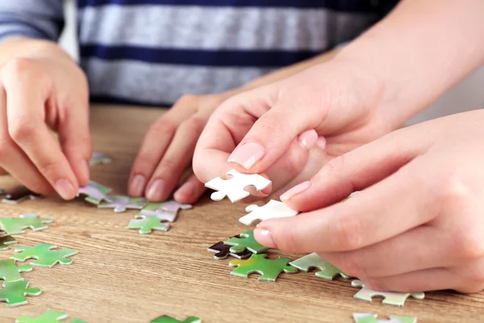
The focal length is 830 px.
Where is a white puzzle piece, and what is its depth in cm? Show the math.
Location: (235, 186)
Endpoints: (206, 186), (269, 180)
Apparent span = √((269 − 206)² + (186 − 180)²) = 63 px
Physical span ≈ 2.3 cm
Depth = focal length × physical span ÷ apparent span = 830 × 2.3 ÷ 63 = 30.3 cm
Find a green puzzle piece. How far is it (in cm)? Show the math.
Location: (261, 266)
Endpoints: (228, 265), (297, 269)
Apparent span = √((297 − 228)² + (269 − 265)²) = 69 px
Physical span ≈ 2.5 cm
Depth = focal length × physical span ÷ apparent span = 830 × 2.5 ÷ 69 = 30.1 cm
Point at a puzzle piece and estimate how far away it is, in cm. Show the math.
Location: (385, 295)
Endpoints: (351, 285), (423, 299)
Apparent span = √((423 − 351)² + (299 − 285)²) = 73 px
Physical span ≈ 2.4 cm
Depth = focal length × physical span ÷ apparent span = 830 × 2.4 ÷ 73 = 27.3 cm
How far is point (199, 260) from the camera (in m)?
0.306
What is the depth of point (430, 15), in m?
0.391
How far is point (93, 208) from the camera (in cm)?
36.3
